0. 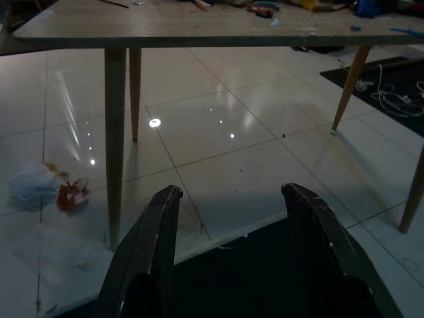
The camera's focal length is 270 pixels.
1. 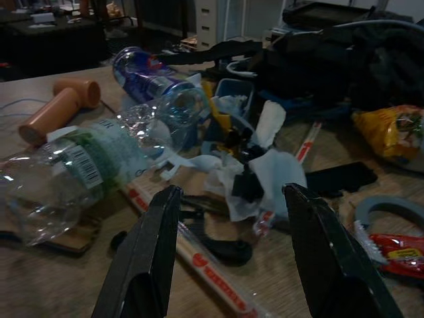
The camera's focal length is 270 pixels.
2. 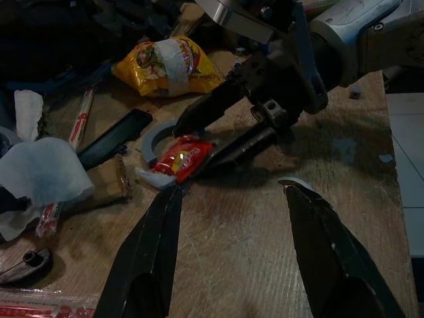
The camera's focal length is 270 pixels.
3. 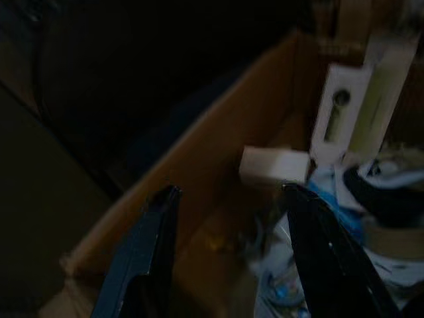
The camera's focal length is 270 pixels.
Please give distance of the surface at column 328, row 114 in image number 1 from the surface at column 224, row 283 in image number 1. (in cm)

25.6 centimetres

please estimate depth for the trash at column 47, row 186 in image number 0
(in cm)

104.0 centimetres

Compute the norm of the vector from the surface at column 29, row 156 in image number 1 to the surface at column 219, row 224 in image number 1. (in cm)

14.7 centimetres

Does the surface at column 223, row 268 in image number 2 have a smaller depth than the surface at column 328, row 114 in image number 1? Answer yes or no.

yes

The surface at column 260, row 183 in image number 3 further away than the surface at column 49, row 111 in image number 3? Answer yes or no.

yes

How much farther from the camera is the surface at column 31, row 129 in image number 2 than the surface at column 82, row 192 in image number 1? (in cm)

5.7 centimetres

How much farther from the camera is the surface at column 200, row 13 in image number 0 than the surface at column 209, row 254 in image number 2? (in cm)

41.1 centimetres

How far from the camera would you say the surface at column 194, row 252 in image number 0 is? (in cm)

88.5 centimetres

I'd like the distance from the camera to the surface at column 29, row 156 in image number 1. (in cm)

18.8 centimetres

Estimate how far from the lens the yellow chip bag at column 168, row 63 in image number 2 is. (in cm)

28.7 centimetres

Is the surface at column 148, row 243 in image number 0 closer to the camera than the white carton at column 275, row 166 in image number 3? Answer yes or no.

yes

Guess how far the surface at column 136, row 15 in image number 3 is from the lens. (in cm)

31.6 centimetres

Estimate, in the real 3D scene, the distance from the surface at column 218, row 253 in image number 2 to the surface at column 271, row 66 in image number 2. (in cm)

14.1 centimetres

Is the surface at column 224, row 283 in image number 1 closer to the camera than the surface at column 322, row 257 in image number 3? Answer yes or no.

no

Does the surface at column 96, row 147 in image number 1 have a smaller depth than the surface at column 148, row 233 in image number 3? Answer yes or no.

no

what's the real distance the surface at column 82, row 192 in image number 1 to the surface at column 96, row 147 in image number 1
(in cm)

3.4 centimetres

